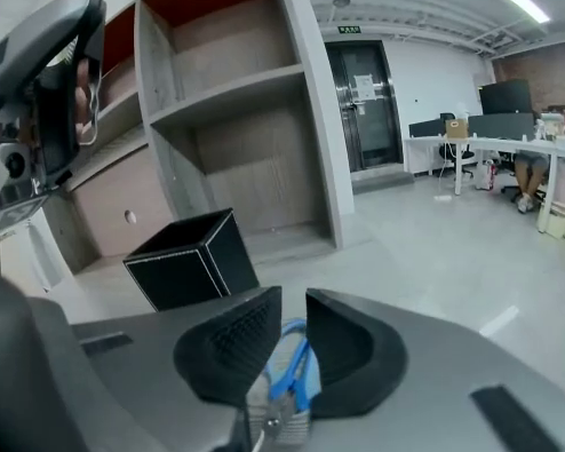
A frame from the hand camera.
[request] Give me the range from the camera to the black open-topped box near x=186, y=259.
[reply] Somewhere near 124 millimeters.
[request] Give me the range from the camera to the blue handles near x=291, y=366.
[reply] Somewhere near 132 millimeters.
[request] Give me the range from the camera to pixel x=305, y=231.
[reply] Somewhere near 361 millimeters.
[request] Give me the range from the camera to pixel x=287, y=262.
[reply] Somewhere near 283 millimeters.
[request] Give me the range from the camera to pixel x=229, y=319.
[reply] Somewhere near 70 millimeters.
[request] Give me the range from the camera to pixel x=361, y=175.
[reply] Somewhere near 2654 millimeters.
